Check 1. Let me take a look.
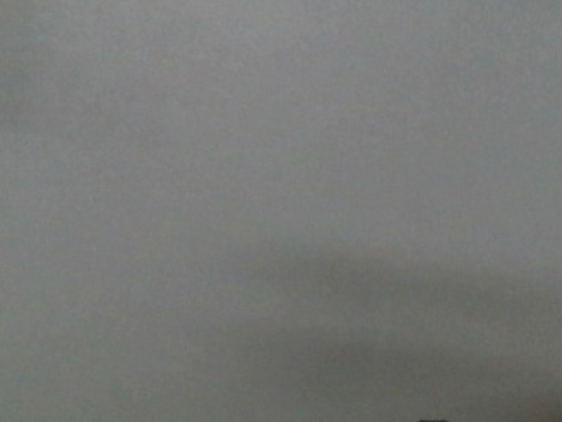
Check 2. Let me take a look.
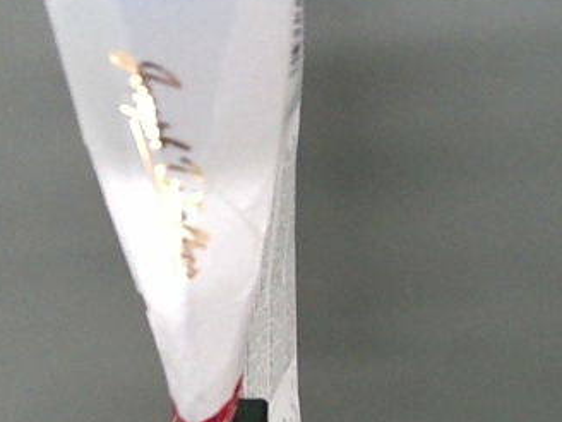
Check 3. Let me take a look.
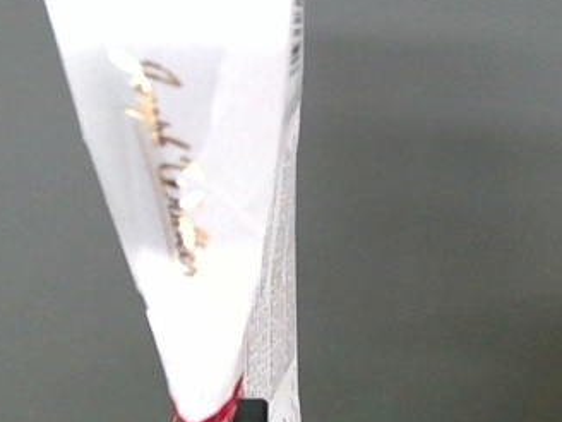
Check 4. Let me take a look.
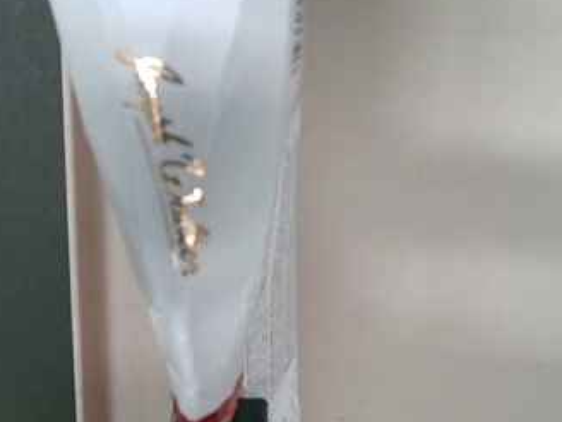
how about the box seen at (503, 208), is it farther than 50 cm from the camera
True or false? false
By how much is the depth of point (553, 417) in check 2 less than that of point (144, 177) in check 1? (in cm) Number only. 14.2
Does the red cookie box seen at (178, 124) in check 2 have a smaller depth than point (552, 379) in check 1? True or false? true
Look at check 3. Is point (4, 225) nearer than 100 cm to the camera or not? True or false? true
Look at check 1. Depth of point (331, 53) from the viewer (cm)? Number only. 58.1
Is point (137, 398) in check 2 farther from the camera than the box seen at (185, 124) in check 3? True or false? true
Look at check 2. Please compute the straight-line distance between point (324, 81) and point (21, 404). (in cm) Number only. 29.7
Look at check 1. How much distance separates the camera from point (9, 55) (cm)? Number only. 58.5
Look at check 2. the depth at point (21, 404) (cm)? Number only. 44.8
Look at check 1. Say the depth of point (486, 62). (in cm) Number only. 58.0
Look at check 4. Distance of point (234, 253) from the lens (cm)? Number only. 11.0
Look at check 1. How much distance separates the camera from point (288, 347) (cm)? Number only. 63.6
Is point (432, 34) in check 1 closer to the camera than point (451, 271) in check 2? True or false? false
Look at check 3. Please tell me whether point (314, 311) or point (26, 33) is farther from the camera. point (314, 311)
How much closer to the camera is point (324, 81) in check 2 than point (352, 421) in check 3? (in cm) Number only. 23.7
